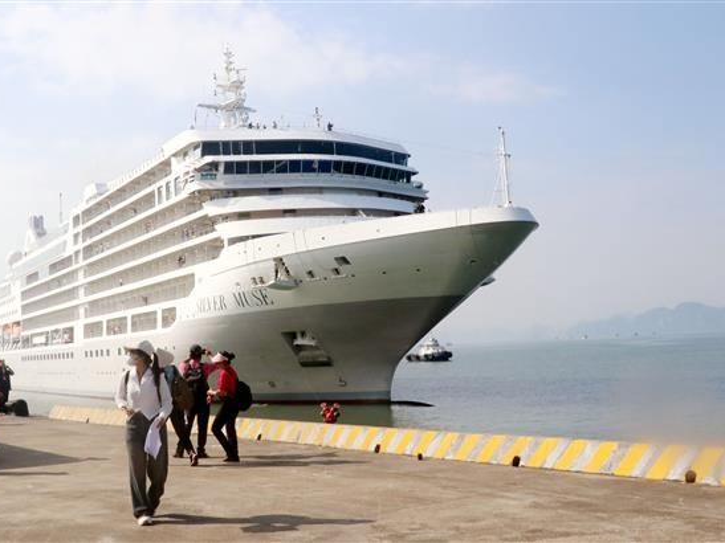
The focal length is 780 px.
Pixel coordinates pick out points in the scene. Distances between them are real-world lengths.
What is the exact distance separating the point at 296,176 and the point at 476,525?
2514 centimetres

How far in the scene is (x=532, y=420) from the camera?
32.3 m

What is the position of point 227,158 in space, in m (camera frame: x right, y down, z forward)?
(-5.36, -4.49, 30.94)

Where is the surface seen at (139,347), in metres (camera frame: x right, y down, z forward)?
(-2.05, 0.70, 7.18)

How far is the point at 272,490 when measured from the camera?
847 centimetres

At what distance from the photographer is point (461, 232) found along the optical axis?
2385 centimetres

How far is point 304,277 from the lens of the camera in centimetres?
2583

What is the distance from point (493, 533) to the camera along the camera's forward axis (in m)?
6.17

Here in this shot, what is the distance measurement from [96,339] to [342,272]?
22.2 metres

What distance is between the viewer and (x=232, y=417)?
436 inches

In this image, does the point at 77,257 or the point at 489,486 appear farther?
the point at 77,257

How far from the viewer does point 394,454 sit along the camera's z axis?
37.4 ft

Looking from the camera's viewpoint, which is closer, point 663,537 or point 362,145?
point 663,537

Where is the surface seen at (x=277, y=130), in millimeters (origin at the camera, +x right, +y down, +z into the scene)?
(-3535, -5881, 32568)

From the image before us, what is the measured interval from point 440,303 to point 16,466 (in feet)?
55.8

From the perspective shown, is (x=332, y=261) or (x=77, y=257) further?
(x=77, y=257)

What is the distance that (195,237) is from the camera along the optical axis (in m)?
31.8

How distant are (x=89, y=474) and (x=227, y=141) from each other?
23234 mm

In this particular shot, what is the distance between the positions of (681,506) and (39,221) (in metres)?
71.9

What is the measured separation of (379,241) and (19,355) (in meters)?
47.6

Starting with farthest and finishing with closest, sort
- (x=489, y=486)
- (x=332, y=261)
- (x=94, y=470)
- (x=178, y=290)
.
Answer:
(x=178, y=290) → (x=332, y=261) → (x=94, y=470) → (x=489, y=486)

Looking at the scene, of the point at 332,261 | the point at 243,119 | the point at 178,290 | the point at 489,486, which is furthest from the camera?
the point at 243,119

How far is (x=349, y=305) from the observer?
2586 cm
